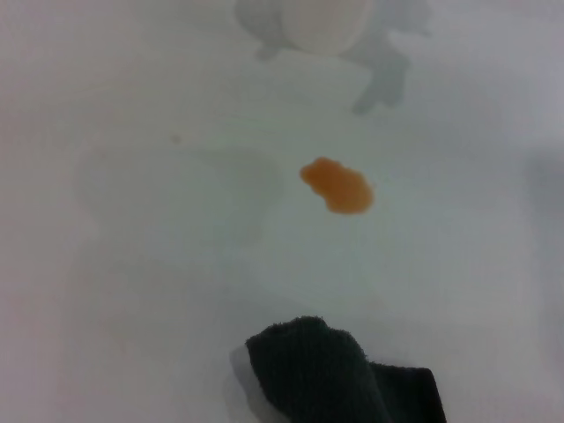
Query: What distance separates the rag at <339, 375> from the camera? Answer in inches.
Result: 7.9 in
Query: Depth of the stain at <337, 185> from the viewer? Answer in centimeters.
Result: 29.5 cm
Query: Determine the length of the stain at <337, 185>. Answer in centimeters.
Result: 4.1 cm
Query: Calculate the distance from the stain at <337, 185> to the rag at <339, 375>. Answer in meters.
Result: 0.121 m
